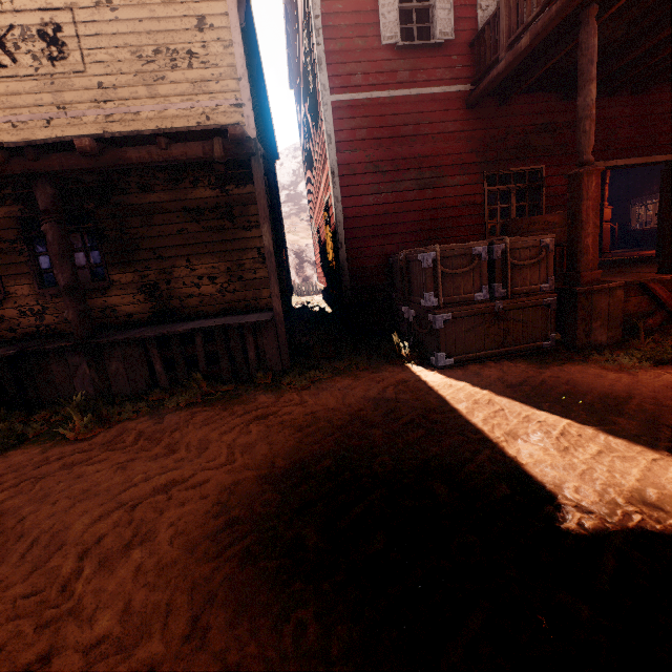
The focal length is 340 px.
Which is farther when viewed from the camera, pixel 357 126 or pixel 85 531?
pixel 357 126

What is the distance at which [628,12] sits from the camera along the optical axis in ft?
16.1

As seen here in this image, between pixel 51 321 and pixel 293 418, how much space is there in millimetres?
6212

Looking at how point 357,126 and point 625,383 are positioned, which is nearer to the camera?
point 625,383

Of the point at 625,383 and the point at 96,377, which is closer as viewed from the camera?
the point at 625,383

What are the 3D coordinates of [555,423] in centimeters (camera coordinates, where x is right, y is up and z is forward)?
(209, -83, 319)

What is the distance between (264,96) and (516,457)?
11.9 m

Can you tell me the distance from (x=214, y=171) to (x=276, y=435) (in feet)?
18.4

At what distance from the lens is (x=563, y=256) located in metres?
6.55

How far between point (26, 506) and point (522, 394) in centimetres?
496

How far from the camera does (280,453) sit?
322 centimetres

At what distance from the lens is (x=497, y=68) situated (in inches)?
232

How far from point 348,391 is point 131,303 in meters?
5.21

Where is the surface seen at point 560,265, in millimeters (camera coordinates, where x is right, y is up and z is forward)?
(4425, 1399, 6633)

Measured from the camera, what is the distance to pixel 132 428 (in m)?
4.22

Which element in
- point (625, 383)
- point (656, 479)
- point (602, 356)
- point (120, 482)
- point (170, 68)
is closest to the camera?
point (656, 479)

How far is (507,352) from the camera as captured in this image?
5238 mm

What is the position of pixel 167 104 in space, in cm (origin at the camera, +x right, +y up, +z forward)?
(-321, 440, 639)

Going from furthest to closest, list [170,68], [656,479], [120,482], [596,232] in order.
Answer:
[170,68], [596,232], [120,482], [656,479]

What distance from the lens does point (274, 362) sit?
5.60 metres

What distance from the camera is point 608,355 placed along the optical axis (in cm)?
458

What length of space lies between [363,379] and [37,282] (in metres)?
6.82

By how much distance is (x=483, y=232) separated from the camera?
757 centimetres
